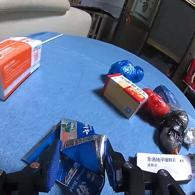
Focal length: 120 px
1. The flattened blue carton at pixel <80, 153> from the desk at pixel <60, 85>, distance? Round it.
17 centimetres
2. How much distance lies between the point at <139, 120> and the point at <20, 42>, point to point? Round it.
28 centimetres
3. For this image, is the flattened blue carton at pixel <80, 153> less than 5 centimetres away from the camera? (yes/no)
no
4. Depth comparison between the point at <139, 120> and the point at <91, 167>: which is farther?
the point at <139, 120>
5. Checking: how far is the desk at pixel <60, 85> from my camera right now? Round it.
24 centimetres
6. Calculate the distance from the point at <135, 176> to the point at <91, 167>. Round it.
4 centimetres
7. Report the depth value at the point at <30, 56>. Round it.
20 centimetres
